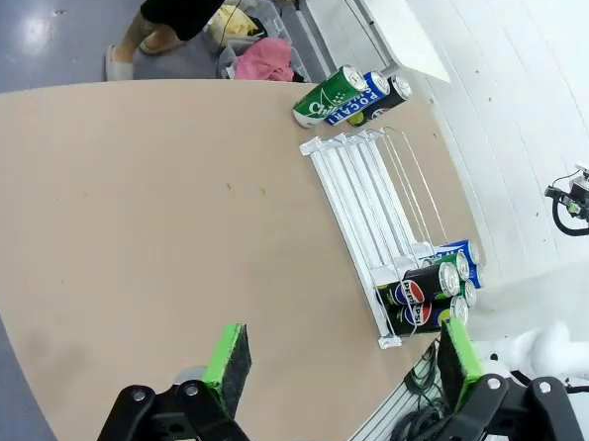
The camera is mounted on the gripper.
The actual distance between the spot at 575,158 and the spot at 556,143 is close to 0.13 metres.
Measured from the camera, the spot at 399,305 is 0.57 metres away.
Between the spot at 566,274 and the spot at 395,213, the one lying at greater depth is the spot at 566,274.
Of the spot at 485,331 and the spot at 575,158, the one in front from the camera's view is the spot at 575,158.
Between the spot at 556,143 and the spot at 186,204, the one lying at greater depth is the spot at 556,143.
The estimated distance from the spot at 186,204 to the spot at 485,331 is 2.21 metres.
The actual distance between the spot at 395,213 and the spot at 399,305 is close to 0.22 metres.
